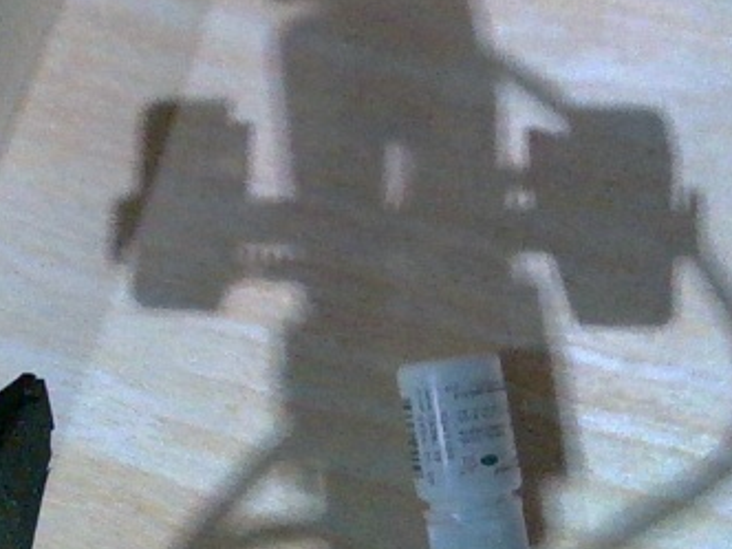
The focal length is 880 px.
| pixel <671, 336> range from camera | 26.9 cm |
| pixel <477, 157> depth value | 28.1 cm |
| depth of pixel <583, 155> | 27.8 cm |
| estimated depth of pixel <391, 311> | 27.6 cm |
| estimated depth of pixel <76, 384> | 27.7 cm |
